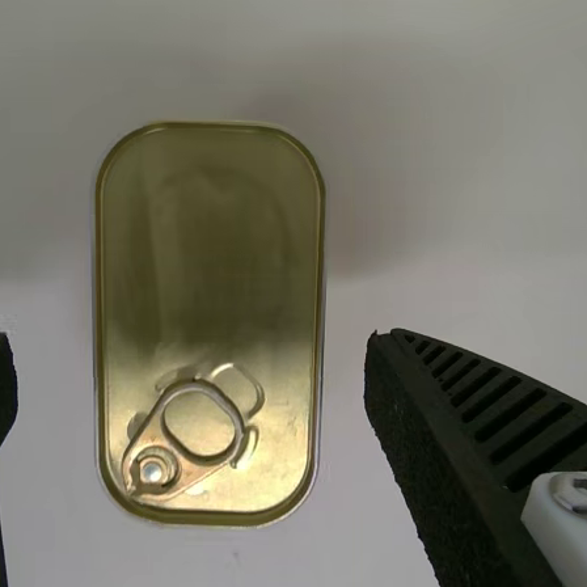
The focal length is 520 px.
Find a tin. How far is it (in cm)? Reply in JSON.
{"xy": [208, 262], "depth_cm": 12.3}
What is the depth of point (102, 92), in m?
0.164
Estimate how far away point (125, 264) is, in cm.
12.3
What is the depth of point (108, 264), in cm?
12.3
